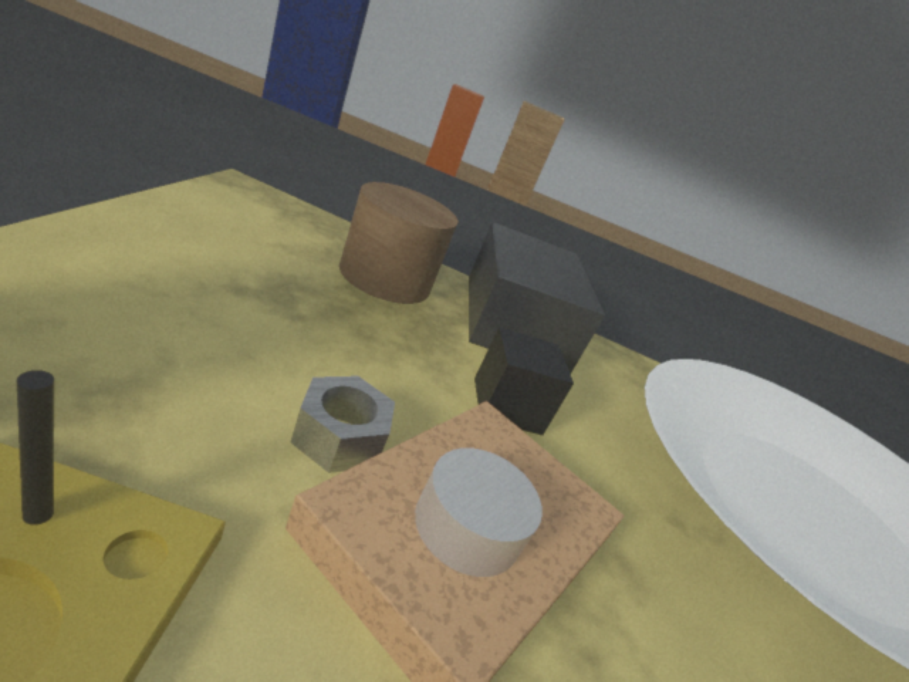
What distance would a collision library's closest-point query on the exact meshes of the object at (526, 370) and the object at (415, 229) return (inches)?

3

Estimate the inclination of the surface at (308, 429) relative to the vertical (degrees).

0

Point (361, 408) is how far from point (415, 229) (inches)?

5

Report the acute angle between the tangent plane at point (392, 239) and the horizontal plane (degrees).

90

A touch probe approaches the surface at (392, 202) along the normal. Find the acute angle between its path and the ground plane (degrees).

90

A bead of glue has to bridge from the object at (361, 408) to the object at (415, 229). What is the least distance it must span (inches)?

4

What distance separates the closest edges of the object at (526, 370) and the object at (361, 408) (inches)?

2

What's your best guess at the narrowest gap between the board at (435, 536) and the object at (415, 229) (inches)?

4

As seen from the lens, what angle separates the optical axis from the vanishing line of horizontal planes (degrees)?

29

